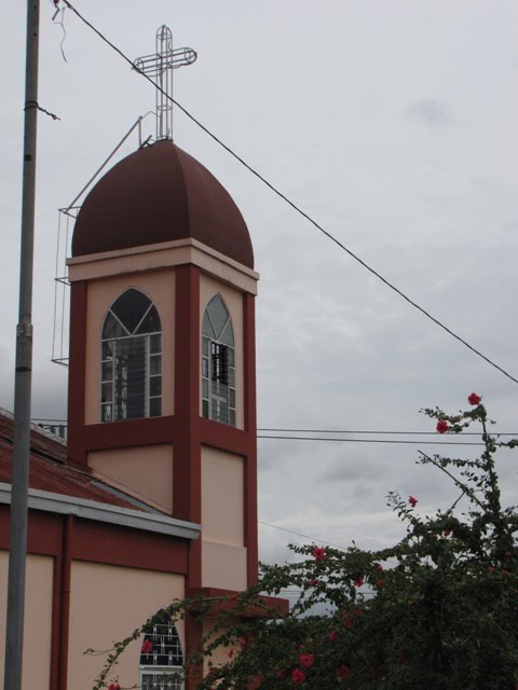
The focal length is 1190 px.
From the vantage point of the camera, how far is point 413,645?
8.77 m

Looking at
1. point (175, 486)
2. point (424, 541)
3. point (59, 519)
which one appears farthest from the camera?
point (175, 486)

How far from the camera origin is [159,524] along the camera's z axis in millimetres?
16594

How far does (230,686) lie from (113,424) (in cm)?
940

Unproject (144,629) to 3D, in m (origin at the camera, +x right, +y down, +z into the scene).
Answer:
(-0.93, 2.31, 9.65)

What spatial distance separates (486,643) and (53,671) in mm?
7537

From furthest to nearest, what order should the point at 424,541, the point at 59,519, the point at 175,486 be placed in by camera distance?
the point at 175,486 → the point at 59,519 → the point at 424,541

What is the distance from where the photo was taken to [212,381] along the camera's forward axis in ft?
62.5

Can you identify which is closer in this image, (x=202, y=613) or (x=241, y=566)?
(x=202, y=613)

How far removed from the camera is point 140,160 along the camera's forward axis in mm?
19875

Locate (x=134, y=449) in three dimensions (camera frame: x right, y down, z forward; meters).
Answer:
(-1.94, 1.62, 18.42)

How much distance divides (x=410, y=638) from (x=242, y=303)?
38.8ft

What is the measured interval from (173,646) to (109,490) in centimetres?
259

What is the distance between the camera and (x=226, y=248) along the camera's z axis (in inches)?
773

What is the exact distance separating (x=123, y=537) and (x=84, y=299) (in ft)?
16.0

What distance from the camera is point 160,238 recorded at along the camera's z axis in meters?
18.9

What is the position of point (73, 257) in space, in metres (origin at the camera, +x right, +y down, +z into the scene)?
(-3.06, -1.45, 19.62)

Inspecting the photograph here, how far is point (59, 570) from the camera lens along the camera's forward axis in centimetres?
1486

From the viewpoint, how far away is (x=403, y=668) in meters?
8.43

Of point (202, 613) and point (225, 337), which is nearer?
point (202, 613)

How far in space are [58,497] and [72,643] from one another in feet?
6.17

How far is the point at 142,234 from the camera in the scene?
19.0 meters

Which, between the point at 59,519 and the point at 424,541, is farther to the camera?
the point at 59,519
